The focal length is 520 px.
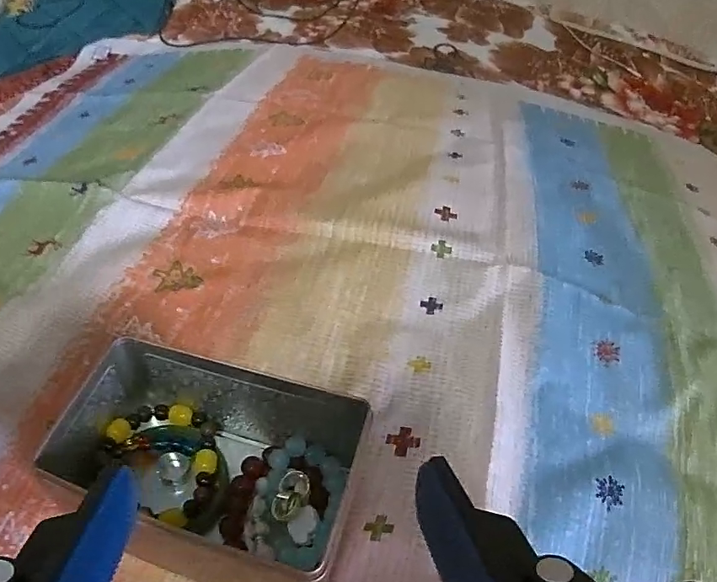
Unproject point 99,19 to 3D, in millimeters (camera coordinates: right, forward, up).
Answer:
(-445, 766, 511)

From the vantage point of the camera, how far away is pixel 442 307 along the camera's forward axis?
37.5cm

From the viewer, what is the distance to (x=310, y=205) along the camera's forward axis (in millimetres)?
449

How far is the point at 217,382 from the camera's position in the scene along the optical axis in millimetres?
258

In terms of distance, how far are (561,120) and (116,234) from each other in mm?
573

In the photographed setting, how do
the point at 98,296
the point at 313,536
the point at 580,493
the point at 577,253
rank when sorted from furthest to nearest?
the point at 577,253 → the point at 98,296 → the point at 580,493 → the point at 313,536

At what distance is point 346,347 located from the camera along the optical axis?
34.4 cm

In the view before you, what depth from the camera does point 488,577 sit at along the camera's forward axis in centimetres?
7.5

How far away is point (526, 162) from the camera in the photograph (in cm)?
54.3

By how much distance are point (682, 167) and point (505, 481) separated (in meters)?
0.585

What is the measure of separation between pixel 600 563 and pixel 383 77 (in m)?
0.628

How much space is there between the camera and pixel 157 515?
24.2cm

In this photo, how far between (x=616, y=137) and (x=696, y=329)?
14.02 inches

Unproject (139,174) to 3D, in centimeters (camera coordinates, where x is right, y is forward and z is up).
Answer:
(-21.1, 47.0, 11.9)

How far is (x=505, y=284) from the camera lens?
39.0 cm

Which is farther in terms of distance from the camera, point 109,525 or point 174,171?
point 174,171

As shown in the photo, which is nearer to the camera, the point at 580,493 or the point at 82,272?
the point at 580,493
